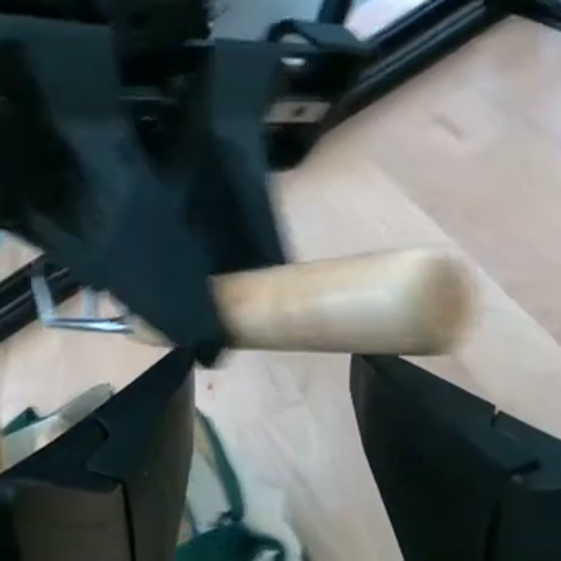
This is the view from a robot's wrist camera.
[request] What's the distance to the wooden tool handle at (381, 304) from the camera position? A rough figure will do.
[reply] 7 centimeters.
